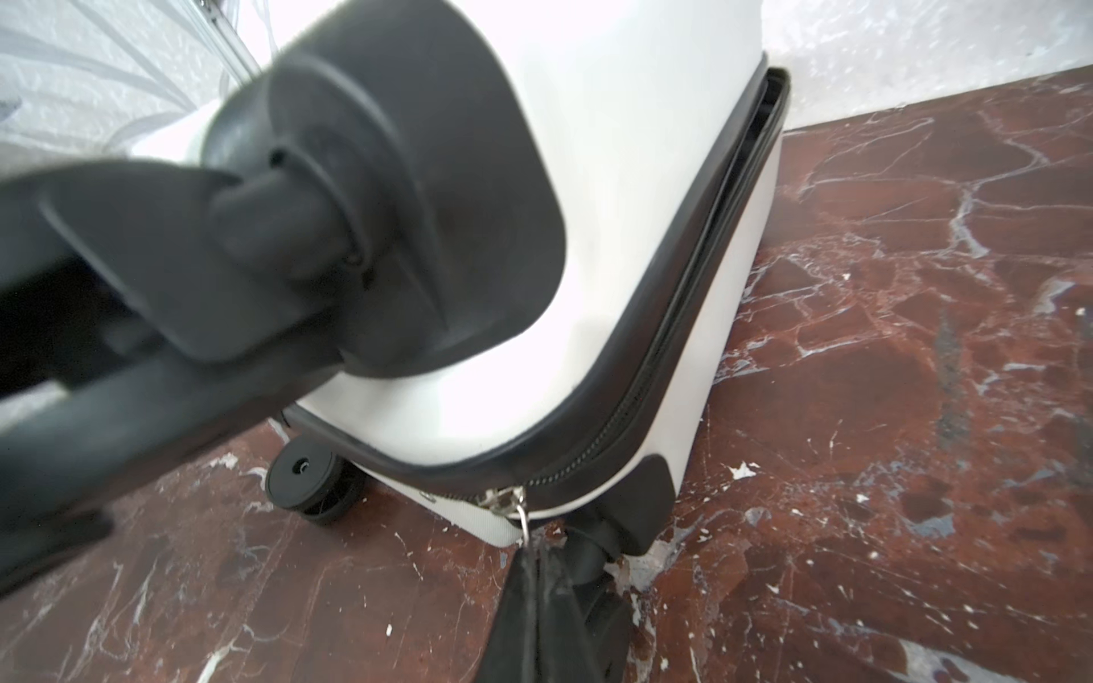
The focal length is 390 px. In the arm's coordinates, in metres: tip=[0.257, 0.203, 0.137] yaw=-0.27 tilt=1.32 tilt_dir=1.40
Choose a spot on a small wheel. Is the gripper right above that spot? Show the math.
Small wheel: pixel (609, 622)
Spot straight below the gripper: (628, 663)
Offset right in the image: about 0.000 m
Offset up in the image: about 0.009 m
Image right, in the arm's axes = (cos(yaw), sin(yaw)) = (cos(-0.27), sin(-0.27)) = (0.964, -0.267)
Image up, in the arm's axes = (-sin(yaw), cos(yaw)) = (0.267, 0.964)
Move = offset right * image right + offset up * image up = 0.000 * (0.964, -0.267) + 0.009 * (0.267, 0.964) = (0.002, 0.009) m
New position = tip + move = (0.257, 0.203) + (0.002, 0.009) = (0.259, 0.212) m
Distance to move = sqrt(0.002^2 + 0.009^2) = 0.009 m
Lined up (within 0.02 m)? 0.009 < 0.02, so yes
